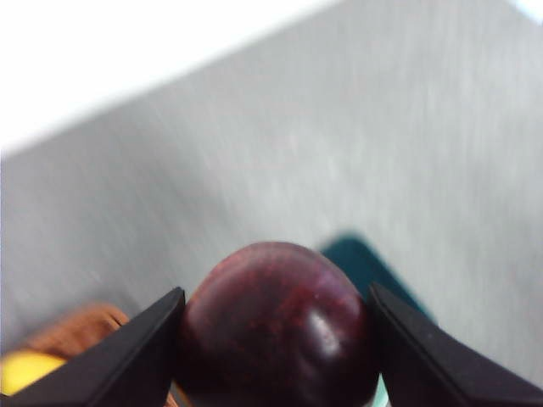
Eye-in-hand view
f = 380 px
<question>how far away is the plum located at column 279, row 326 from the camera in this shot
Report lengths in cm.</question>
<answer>About 9 centimeters</answer>
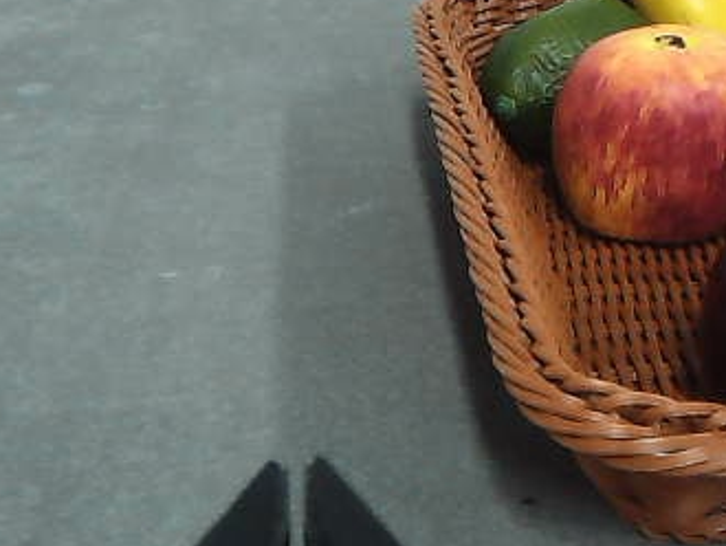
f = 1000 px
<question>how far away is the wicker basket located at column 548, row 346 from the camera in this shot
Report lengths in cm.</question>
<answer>About 23 centimeters</answer>
